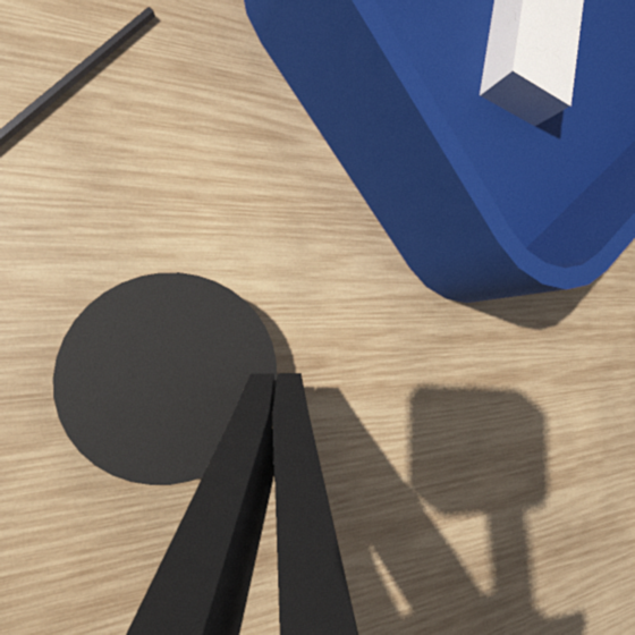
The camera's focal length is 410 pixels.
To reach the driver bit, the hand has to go left.
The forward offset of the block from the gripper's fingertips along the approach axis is 10 cm.
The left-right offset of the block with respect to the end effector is 9 cm to the right.
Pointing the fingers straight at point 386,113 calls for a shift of 3 cm to the right and 7 cm up.
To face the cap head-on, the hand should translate 3 cm to the left and 1 cm up.
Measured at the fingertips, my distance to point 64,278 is 7 cm.
